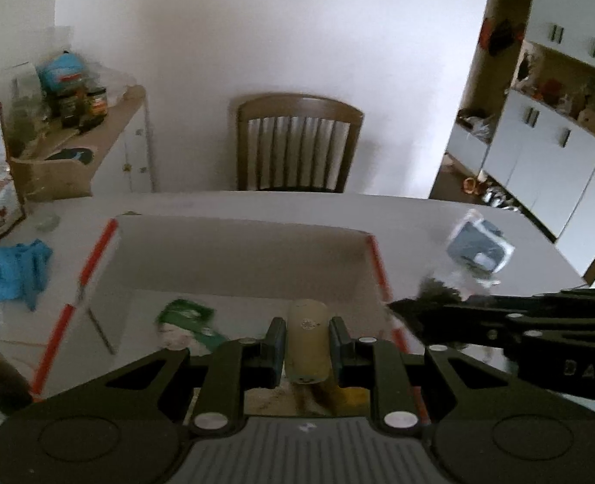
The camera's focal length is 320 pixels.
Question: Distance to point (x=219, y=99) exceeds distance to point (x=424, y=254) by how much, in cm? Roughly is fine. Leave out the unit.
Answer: 54

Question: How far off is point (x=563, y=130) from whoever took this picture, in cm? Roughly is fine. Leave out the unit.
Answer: 157

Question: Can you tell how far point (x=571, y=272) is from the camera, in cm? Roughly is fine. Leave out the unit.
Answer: 51

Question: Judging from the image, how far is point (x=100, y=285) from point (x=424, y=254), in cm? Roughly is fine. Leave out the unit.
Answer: 45

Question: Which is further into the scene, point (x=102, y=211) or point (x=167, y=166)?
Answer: point (x=167, y=166)

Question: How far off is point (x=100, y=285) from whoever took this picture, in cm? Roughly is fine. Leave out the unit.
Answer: 26

